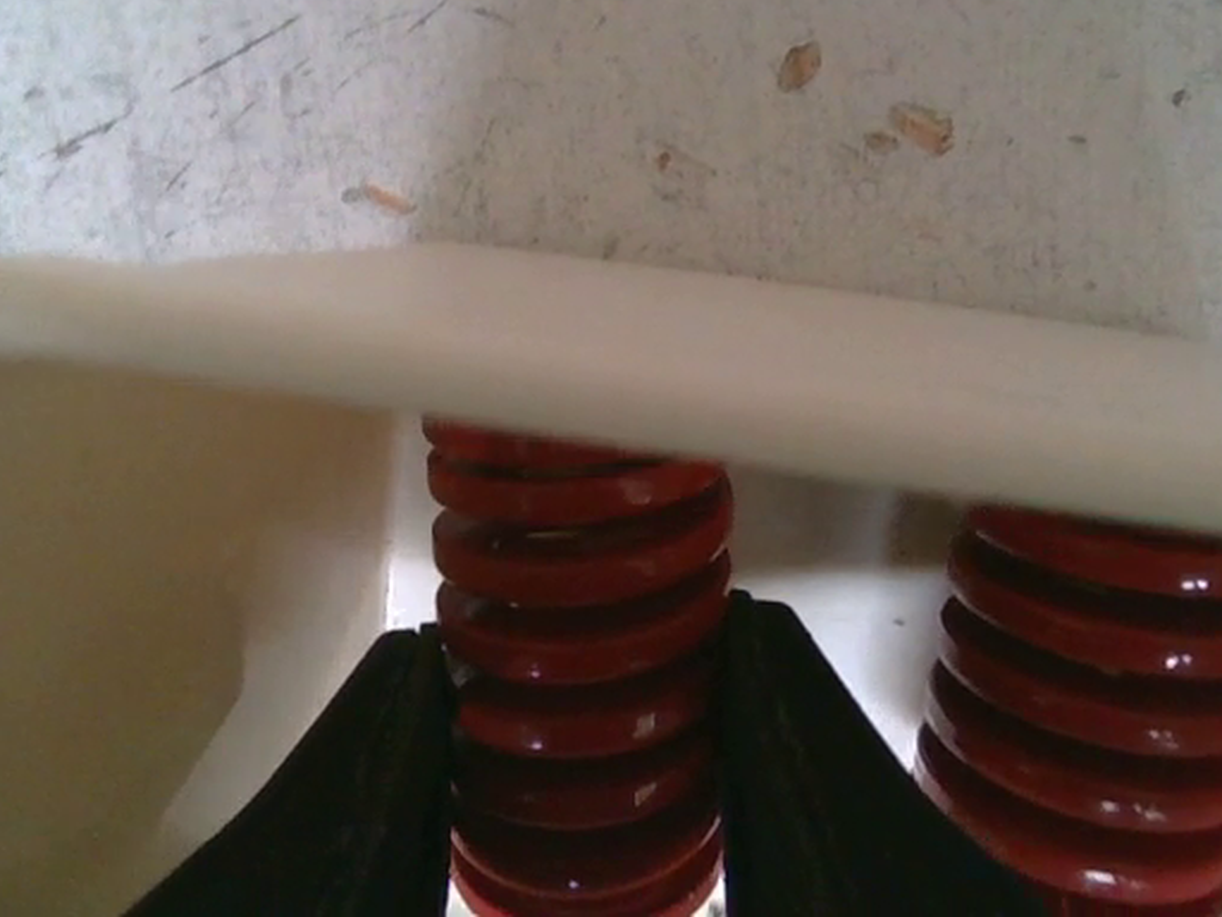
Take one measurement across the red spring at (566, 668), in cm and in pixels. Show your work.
True span ≈ 2.4 cm
Edge pixels: (457, 668), (712, 668)
Span in the image = 712 - 457 = 255 px
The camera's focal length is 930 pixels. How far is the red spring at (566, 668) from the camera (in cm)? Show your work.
Depth = focal length · true span / span in the image = 930 · 2.4 / 255 = 8.8 cm
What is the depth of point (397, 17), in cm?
10.1
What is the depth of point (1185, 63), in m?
0.093
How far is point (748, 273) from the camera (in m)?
0.103
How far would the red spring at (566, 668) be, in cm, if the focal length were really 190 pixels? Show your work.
Depth = focal length · true span / span in the image = 190 · 2.4 / 255 = 1.8 cm
